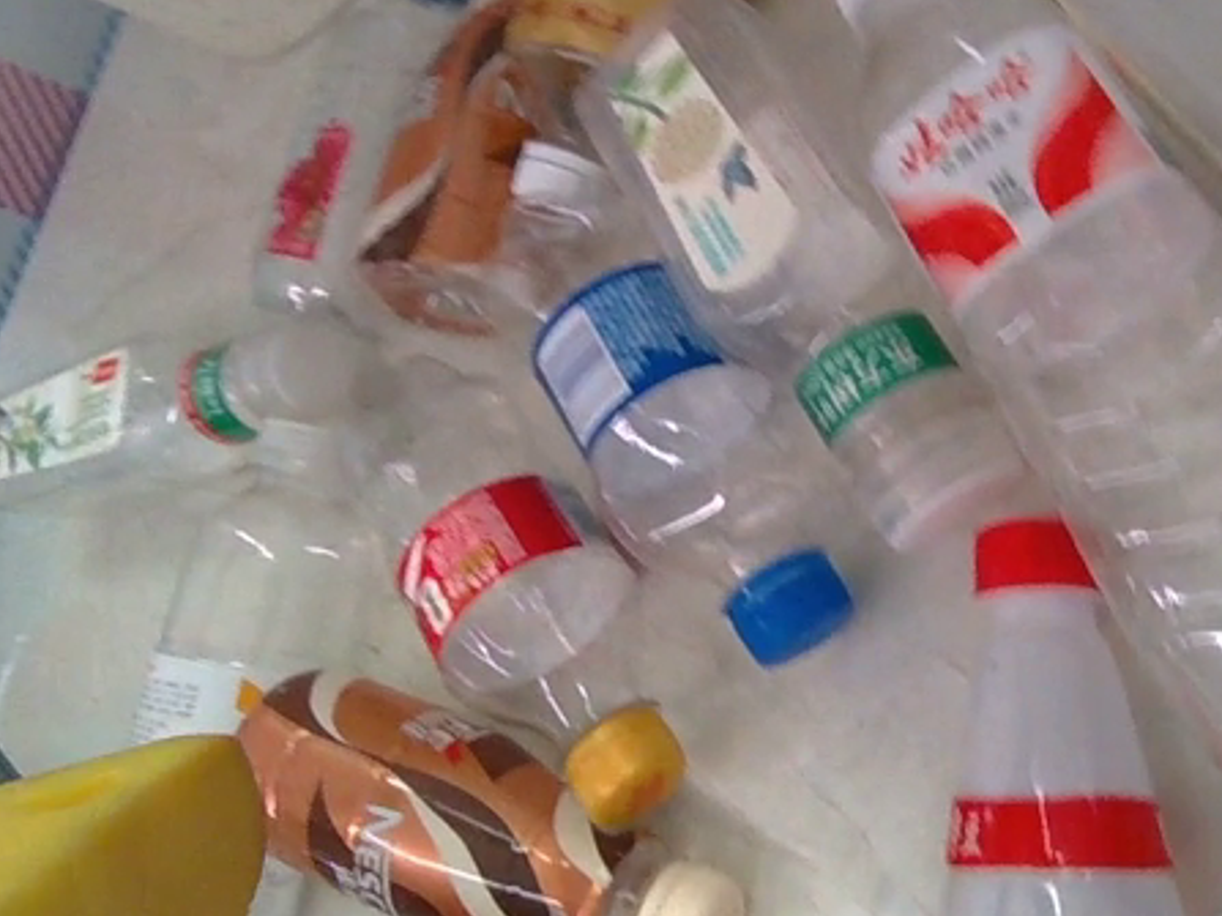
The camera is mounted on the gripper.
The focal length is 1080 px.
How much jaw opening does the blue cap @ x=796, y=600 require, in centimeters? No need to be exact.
My estimate is 3cm.
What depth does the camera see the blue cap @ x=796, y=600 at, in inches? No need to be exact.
Somewhere near 11in.
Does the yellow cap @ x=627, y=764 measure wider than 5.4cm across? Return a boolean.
False
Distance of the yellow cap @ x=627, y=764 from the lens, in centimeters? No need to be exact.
28cm, roughly.
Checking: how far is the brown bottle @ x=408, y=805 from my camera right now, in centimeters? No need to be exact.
The camera is 30cm from the brown bottle @ x=408, y=805.
